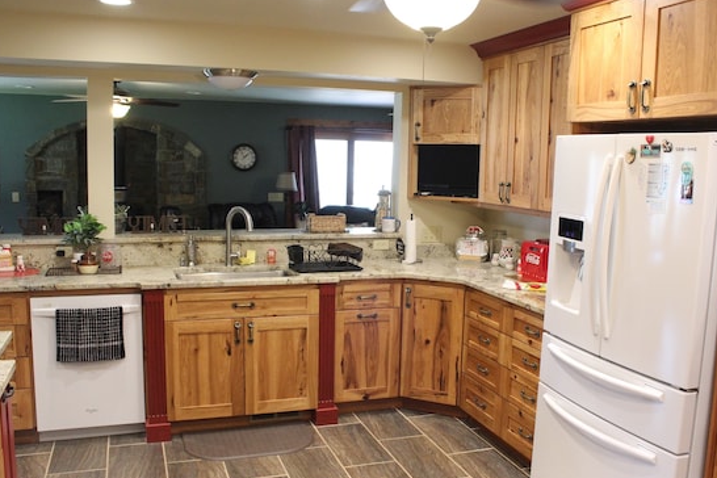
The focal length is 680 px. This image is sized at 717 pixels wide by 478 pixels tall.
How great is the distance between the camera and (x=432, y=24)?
2.13m

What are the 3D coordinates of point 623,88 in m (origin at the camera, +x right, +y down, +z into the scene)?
(1.05, -0.60, 2.69)

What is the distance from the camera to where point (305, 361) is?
391cm

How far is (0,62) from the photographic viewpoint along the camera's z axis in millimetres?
3798

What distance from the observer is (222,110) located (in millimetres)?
9191

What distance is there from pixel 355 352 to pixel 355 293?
1.18 feet

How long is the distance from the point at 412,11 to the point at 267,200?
24.9ft

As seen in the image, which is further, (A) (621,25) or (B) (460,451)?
(B) (460,451)

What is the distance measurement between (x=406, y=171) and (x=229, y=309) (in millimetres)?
1612

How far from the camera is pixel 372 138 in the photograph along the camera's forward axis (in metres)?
9.93

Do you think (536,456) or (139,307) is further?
(139,307)

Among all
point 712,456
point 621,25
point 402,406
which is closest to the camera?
point 712,456

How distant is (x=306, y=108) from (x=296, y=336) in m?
6.13

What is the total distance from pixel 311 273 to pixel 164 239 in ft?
3.15

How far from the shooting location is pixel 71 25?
360 cm

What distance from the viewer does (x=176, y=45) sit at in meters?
3.74

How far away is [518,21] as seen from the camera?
3.52 meters

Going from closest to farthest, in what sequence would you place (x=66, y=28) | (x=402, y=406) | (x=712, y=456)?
(x=712, y=456) → (x=66, y=28) → (x=402, y=406)

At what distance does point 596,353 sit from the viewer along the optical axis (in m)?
2.61

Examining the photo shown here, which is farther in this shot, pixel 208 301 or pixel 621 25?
pixel 208 301

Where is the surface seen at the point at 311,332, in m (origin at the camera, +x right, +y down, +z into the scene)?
(-0.27, 0.54, 3.91)

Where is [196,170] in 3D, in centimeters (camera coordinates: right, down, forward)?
(-216, -92, 911)

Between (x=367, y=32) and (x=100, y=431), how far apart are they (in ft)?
8.79
